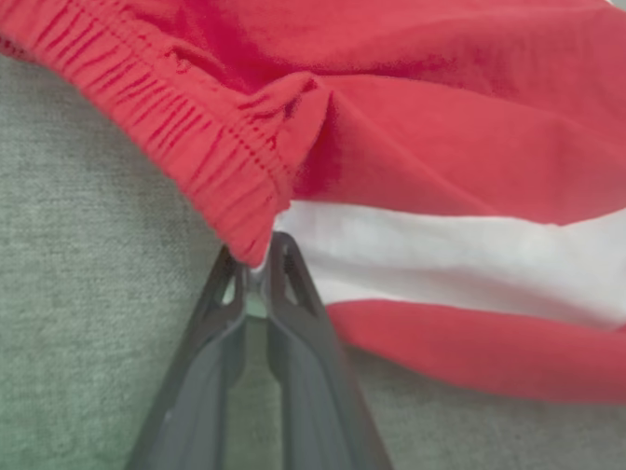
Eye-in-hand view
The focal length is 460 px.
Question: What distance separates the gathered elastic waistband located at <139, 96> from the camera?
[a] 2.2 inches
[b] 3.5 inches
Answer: b

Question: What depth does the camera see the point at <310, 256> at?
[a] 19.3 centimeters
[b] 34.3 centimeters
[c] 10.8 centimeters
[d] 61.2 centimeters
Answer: c

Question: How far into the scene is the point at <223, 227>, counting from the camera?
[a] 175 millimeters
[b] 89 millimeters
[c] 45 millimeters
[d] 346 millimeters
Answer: b

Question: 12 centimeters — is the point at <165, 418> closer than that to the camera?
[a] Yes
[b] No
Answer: a

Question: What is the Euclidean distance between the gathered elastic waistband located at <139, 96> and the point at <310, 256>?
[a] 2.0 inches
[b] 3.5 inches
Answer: a

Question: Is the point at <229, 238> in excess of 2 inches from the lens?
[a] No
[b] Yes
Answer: b

